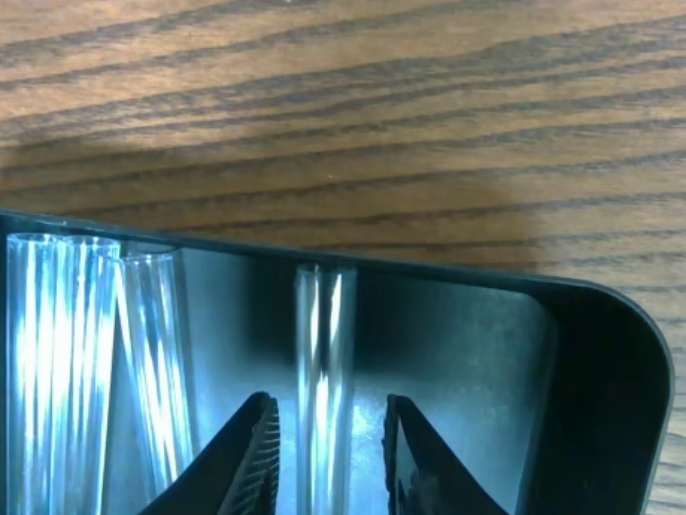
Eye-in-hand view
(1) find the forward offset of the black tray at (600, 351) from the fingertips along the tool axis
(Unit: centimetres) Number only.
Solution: 2.8
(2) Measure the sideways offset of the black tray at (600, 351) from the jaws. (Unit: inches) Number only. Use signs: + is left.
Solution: -2.7
